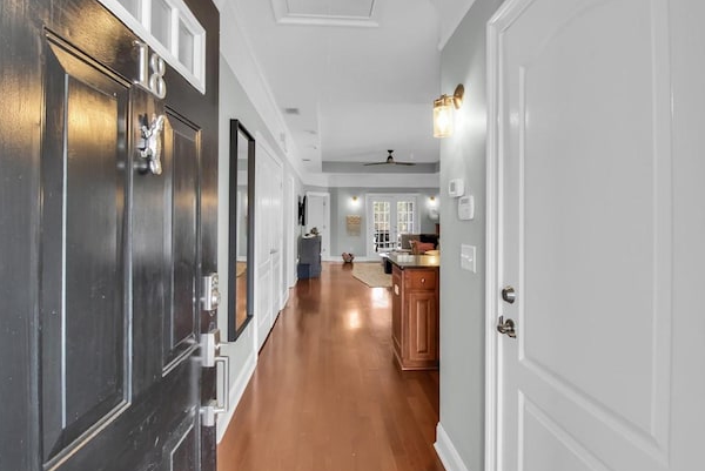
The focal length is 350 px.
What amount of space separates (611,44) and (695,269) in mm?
544

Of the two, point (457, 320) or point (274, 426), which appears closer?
point (457, 320)

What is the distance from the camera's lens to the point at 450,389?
183 centimetres

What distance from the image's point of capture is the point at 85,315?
54 cm

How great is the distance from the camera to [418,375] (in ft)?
9.45

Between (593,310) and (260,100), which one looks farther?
(260,100)

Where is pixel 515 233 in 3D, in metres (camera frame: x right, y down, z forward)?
(0.57, -0.01, 1.21)

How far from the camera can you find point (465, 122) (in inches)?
63.2

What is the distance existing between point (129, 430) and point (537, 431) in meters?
1.12

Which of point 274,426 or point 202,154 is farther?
point 274,426

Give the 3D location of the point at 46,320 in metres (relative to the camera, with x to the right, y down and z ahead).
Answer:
(-0.42, 0.12, 0.47)

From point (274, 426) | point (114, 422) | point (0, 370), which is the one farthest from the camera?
point (274, 426)

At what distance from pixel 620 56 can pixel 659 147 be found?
0.80 ft

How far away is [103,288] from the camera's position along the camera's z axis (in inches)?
22.9

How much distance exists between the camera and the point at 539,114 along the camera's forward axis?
1.07 meters

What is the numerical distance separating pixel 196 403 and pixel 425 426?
66.7 inches

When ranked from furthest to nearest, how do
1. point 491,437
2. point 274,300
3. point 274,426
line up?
point 274,300, point 274,426, point 491,437

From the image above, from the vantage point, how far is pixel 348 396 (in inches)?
100

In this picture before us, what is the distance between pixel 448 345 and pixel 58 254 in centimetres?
176

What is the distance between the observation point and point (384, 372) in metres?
2.92

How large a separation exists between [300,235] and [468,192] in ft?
22.2

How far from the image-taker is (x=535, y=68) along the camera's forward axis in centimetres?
109

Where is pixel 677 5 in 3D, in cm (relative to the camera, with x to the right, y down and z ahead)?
(63, -44, 66)
